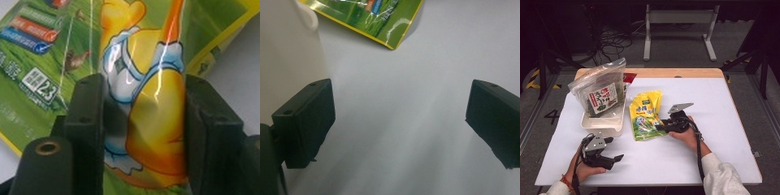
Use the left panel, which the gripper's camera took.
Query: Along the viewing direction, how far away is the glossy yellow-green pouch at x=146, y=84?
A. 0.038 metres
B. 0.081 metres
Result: B
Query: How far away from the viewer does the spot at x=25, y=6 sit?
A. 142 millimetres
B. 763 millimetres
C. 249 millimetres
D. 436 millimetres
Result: A
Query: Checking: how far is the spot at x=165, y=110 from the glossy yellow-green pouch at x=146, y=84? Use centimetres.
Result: 0.9 centimetres.
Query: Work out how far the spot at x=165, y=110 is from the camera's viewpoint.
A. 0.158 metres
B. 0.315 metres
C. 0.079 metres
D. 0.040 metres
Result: C
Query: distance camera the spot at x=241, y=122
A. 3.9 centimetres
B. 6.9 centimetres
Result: B
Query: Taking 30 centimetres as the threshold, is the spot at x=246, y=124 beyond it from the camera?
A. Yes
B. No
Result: B
